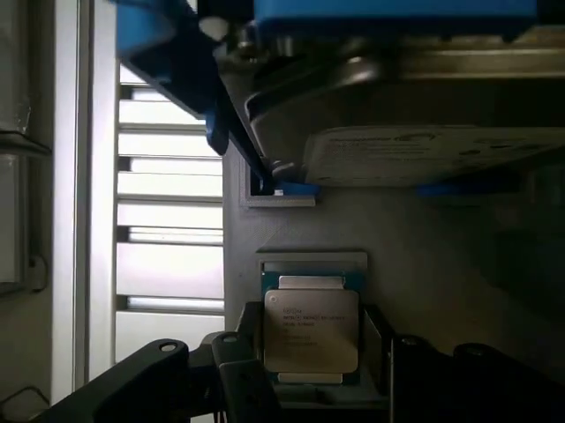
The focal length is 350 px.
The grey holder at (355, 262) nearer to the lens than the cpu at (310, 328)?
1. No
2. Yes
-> 1
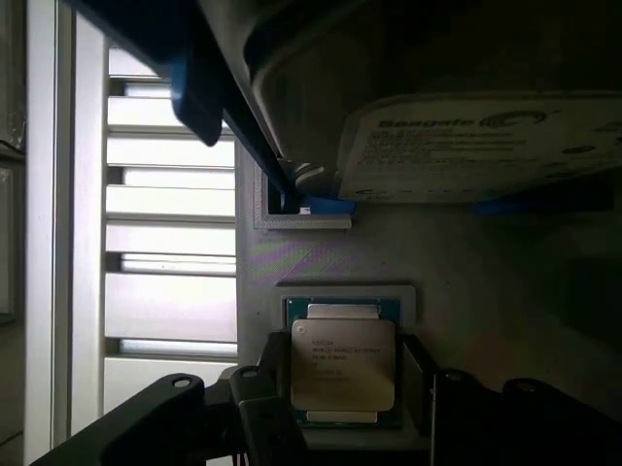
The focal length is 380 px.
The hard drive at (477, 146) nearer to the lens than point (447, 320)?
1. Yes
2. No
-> 1
